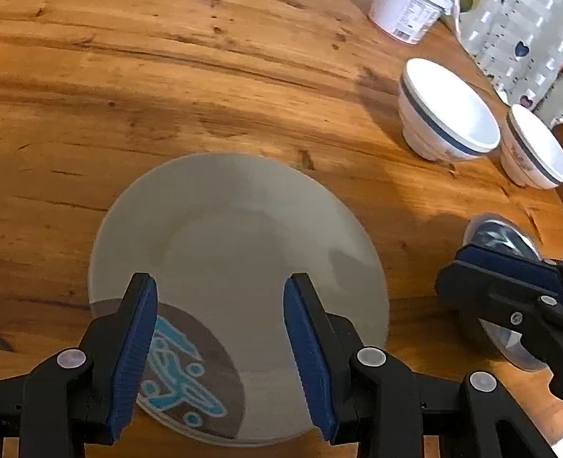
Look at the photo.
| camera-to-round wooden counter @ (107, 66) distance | 25.9 cm |
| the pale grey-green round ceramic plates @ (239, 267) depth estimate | 19.4 cm |
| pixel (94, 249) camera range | 15.5 cm |
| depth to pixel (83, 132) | 22.3 cm |
